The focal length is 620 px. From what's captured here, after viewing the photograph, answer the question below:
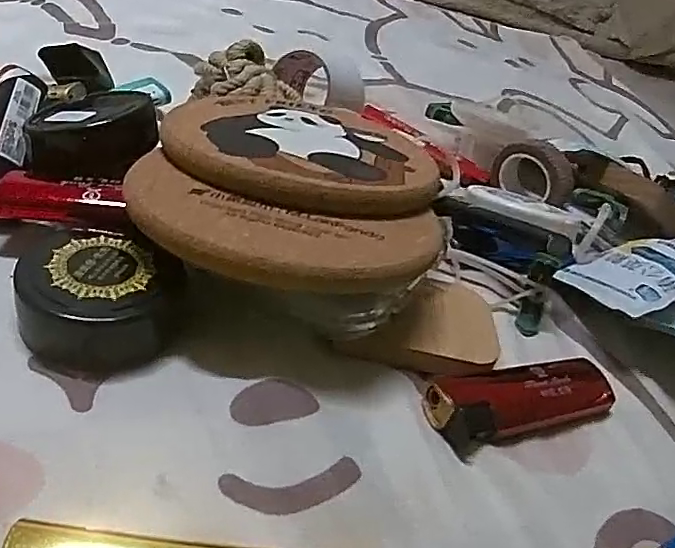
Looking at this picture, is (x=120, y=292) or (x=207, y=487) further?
(x=120, y=292)

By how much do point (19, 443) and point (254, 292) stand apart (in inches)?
3.17

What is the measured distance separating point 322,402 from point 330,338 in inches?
0.95

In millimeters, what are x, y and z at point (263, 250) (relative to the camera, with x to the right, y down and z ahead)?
(-18, -6, 152)

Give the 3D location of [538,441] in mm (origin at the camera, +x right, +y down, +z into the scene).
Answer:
(64, 48, 179)

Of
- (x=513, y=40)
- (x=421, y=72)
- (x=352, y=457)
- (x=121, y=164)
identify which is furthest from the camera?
(x=513, y=40)

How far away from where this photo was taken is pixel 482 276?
25.1 cm

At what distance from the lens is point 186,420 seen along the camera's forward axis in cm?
14.6

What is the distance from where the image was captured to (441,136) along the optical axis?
37.7 centimetres

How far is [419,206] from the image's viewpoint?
0.193 m

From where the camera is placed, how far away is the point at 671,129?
0.641 metres

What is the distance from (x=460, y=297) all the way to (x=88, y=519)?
143 millimetres

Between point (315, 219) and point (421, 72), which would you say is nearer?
point (315, 219)

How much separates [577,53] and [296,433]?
79.5 cm

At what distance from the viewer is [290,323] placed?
0.187 m

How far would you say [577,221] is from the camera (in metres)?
0.283

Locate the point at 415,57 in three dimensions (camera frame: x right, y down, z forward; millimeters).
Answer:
(76, -195, 527)

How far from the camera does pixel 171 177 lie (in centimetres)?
17.9

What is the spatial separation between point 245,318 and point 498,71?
49.6cm

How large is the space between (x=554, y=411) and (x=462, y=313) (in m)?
0.045

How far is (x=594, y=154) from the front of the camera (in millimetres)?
330

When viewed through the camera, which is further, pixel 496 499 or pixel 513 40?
pixel 513 40

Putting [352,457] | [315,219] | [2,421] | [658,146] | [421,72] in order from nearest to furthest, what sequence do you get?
[2,421] < [352,457] < [315,219] < [421,72] < [658,146]
